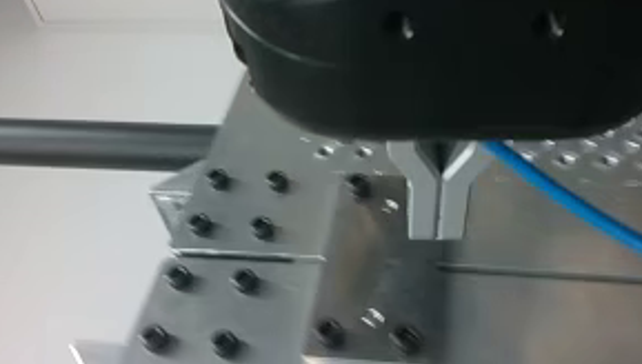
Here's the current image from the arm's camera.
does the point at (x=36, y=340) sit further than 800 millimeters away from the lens Yes.
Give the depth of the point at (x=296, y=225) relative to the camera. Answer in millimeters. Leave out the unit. 315
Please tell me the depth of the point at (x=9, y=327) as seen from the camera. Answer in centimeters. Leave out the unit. 122.2
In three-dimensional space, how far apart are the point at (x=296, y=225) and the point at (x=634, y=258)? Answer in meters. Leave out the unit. 0.149
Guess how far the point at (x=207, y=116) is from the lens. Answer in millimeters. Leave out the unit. 1476
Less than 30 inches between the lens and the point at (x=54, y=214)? No.
